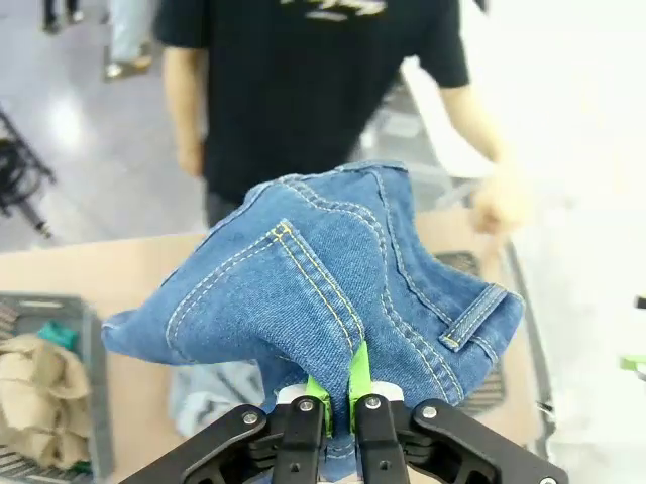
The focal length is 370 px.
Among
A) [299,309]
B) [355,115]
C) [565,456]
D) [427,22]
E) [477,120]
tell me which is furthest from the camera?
[565,456]

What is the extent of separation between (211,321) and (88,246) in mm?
618

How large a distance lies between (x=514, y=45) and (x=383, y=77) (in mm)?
1740

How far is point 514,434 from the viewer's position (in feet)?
2.165

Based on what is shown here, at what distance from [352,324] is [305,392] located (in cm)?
2.8

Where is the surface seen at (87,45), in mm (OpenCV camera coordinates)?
(-1559, -1309, 1809)

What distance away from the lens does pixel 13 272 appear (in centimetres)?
52.8

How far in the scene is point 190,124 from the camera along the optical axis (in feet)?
2.059

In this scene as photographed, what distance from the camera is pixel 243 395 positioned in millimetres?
528

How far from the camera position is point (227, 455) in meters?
0.084

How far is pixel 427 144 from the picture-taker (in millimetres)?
2028

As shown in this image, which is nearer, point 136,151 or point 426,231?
point 426,231

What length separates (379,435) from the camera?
3.33 inches

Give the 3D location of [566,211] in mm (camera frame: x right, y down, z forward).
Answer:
(1207, -158, 1526)

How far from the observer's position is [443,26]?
0.492 meters

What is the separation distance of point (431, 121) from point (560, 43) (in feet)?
3.974

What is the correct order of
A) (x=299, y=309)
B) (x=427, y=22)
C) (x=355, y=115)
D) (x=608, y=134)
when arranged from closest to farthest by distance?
(x=299, y=309) → (x=427, y=22) → (x=355, y=115) → (x=608, y=134)

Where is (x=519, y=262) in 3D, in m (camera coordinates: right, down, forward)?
(1.111, 0.110, 1.863)

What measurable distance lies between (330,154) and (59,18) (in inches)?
107.95

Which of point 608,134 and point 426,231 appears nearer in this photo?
point 426,231

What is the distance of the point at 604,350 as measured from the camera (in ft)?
4.219

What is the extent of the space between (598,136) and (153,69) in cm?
239.0

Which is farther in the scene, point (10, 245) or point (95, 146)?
point (95, 146)
